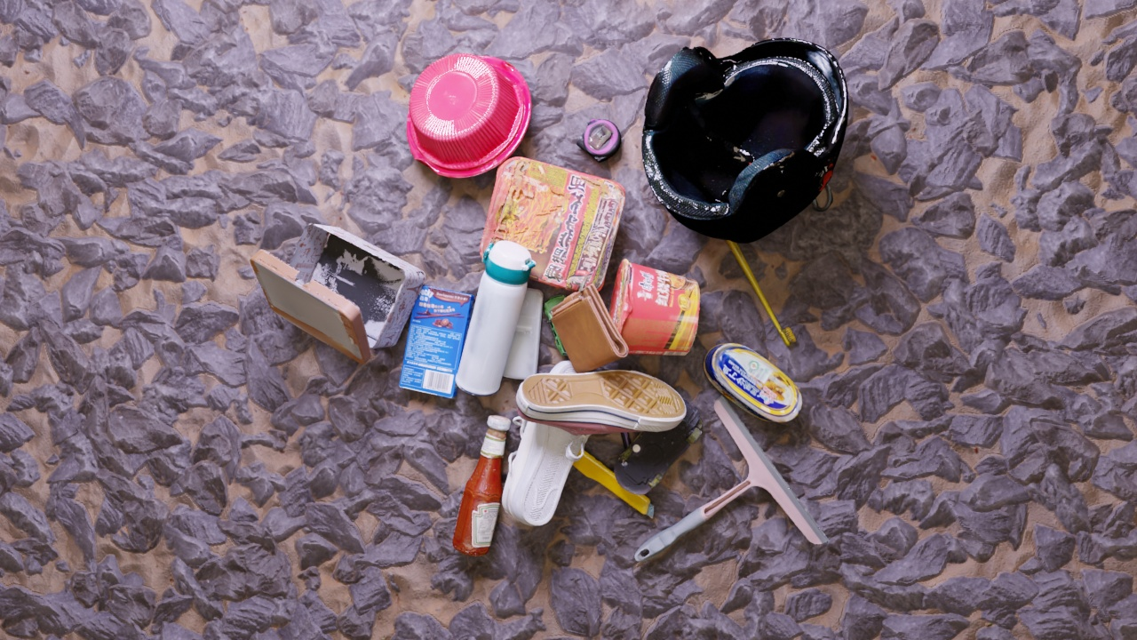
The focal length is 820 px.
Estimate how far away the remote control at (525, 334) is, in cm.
120.7
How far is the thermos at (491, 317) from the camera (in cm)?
114.7
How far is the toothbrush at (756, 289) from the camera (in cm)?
118.0
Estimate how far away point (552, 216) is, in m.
1.128
